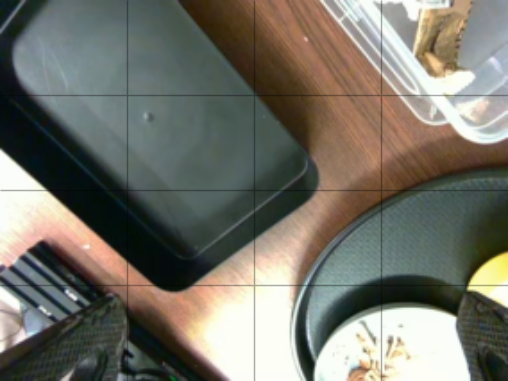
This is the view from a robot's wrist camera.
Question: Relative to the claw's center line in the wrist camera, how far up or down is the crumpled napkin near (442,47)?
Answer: 5.7 cm up.

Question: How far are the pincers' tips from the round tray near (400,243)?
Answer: 25.4 cm.

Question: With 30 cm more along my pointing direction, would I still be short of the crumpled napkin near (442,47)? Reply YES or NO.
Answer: NO.

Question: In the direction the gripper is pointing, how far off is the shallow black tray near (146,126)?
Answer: 22.4 cm.

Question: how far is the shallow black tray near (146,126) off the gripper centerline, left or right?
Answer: 13.0 cm left.

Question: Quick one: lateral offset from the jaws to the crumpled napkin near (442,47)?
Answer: 10.5 cm right.

